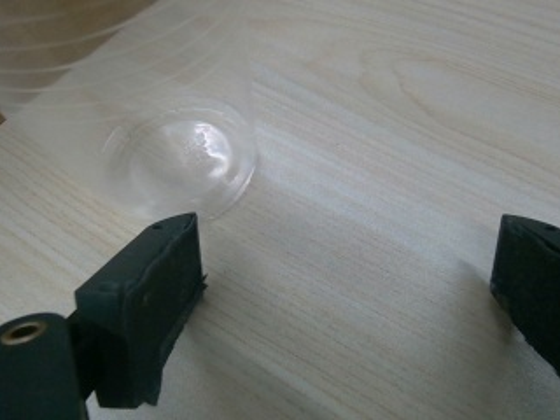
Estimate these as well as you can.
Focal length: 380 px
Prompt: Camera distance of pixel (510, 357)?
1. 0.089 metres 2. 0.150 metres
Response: 1

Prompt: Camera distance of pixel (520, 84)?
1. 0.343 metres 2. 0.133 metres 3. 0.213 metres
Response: 2

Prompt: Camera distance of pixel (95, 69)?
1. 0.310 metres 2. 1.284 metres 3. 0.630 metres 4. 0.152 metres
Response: 4

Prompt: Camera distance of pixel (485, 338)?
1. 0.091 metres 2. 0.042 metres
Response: 1

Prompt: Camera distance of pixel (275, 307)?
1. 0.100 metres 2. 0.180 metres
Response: 1

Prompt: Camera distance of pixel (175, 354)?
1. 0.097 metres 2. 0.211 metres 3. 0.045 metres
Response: 1

